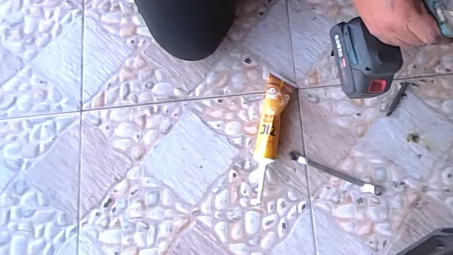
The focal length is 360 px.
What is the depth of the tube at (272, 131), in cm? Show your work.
Opposite edges: (281, 78), (257, 204)
Real size parallel to the image plane ≈ 22.5 cm
Size in pixels = √((281 − 257)² + (204 − 78)²) = 128 px
Depth = focal length × real size ÷ size in pixels = 360 × 22.5 ÷ 128 = 63.3 cm
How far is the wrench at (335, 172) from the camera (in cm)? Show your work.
Opposite edges: (289, 154), (382, 193)
Real size parallel to the image plane ≈ 17.9 cm
Size in pixels = √((382 − 289)² + (193 − 154)²) = 101 px
Depth = focal length × real size ÷ size in pixels = 360 × 17.9 ÷ 101 = 63.8 cm
